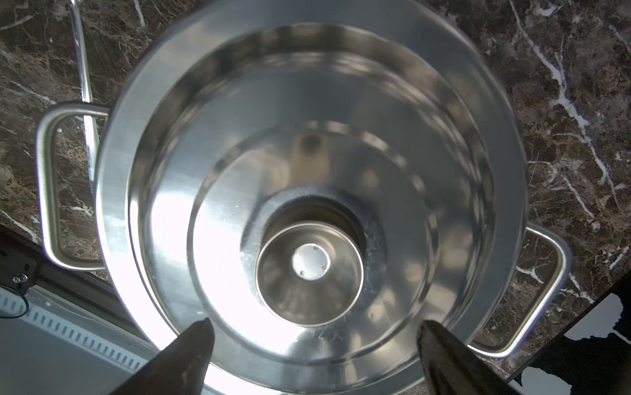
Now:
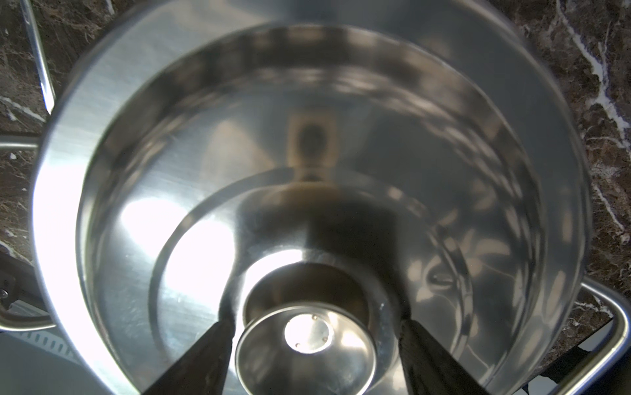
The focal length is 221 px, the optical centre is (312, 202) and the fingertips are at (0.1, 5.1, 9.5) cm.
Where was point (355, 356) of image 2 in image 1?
[347, 270]
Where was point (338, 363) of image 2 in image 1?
[334, 281]
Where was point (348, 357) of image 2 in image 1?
[341, 273]
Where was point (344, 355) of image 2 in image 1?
[339, 273]
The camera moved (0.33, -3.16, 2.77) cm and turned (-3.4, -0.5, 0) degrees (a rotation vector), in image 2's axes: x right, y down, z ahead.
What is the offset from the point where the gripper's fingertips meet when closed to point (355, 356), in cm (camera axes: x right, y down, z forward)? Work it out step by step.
Same point in image 1: (347, 270)
Lens distortion: small
Corrected for the turn = (347, 270) rotated by (3.4, 0.5, 0) degrees = (348, 256)
Disparity in y = 256 − 356 = -100 px
Pixels from centre = 256 − 202 = 54 px
Depth = (focal length × move down − pixels from centre × move ahead) ÷ disparity = (221 × (-3.16) − 54 × 2.77) ÷ (-100) = (-698.36 − 149.58) ÷ (-100) = -847.94 ÷ (-100) = 8.5 cm
Right of the camera ≈ 1.7 cm
Down from the camera ≈ 5.5 cm
Offset = (right, down, depth) − fingertips = (1.7, 5.5, 8.5) − (0.1, 5.1, 9.5) = (1.6, 0.4, -1.0) cm
Is that point where the fingertips would close? yes
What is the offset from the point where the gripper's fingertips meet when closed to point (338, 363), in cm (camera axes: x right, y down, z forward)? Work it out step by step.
Same point in image 1: (334, 281)
Lens distortion: small
Corrected for the turn = (334, 281) rotated by (3.4, 0.5, 0) degrees = (336, 267)
Disparity in y = 267 − 363 = -96 px
Pixels from centre = 267 − 202 = 65 px
Depth = (focal length × move down − pixels from centre × move ahead) ÷ disparity = (221 × (-3.16) − 65 × 2.77) ÷ (-96) = (-698.36 − 180.05) ÷ (-96) = -878.41 ÷ (-96) = 9.2 cm
Right of the camera ≈ 1.1 cm
Down from the camera ≈ 6.2 cm
Offset = (right, down, depth) − fingertips = (1.1, 6.2, 9.2) − (0.1, 5.1, 9.5) = (1.0, 1.1, -0.3) cm
Is that point where the fingertips would close? yes
